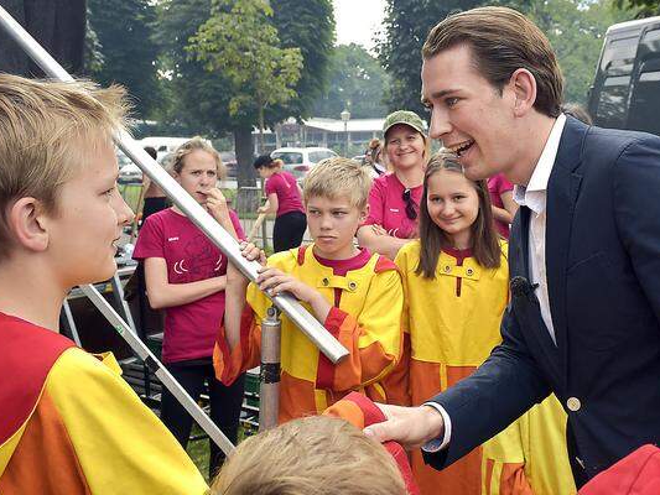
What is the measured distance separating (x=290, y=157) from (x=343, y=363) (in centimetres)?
3271

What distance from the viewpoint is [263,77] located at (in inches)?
976

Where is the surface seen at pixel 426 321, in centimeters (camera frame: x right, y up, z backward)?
(38, -29, -322)

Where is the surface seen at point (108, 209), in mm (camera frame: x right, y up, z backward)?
(-417, 71, -1522)

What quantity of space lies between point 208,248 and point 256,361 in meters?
0.97

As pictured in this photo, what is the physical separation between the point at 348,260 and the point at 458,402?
114 cm

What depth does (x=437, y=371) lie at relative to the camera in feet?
10.5

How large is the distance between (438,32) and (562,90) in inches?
14.2

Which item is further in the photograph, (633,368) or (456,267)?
(456,267)

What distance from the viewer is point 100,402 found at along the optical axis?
4.33 ft

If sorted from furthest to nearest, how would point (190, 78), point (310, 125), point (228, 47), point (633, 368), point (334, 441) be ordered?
1. point (310, 125)
2. point (190, 78)
3. point (228, 47)
4. point (633, 368)
5. point (334, 441)

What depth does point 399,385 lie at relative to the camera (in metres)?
3.30

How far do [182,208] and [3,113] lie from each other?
1031mm

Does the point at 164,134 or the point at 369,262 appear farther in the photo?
the point at 164,134

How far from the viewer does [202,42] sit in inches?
912

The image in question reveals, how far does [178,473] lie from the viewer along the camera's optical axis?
1408 millimetres

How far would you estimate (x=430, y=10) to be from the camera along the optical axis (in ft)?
101

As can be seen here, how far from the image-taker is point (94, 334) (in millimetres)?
4808

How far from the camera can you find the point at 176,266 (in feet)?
12.8

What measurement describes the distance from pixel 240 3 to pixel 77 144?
23.6 meters

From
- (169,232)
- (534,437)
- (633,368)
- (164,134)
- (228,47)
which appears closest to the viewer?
(633,368)

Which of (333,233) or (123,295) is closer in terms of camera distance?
(333,233)

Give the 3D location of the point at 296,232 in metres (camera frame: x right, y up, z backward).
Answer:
(-0.44, 0.20, -10.61)
